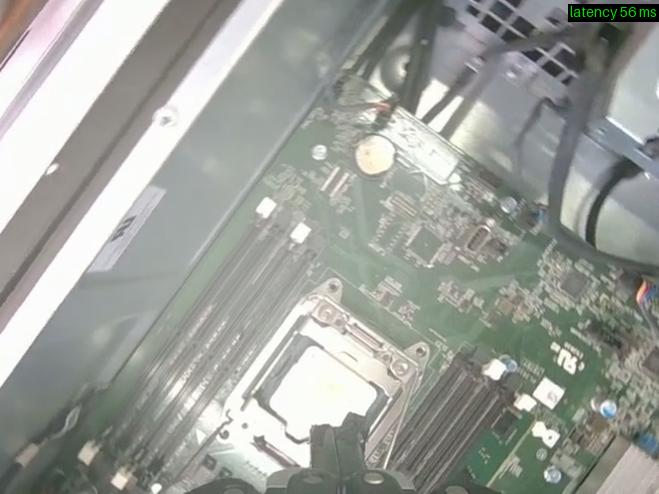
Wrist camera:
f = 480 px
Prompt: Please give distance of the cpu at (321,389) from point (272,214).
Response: 9.1 cm

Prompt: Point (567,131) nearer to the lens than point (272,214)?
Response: yes

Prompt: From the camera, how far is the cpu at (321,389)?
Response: 24.0 cm

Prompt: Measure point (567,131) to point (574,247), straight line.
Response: 7.9 cm

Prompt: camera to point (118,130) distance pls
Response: 9.5 cm

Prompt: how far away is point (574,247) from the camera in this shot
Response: 24.6 cm

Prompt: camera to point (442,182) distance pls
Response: 25.4 cm

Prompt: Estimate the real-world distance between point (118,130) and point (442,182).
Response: 18.9 cm

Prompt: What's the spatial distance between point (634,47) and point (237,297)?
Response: 19.7 cm

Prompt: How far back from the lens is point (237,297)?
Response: 24.6 cm

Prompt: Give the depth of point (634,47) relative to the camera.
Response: 17.7 cm

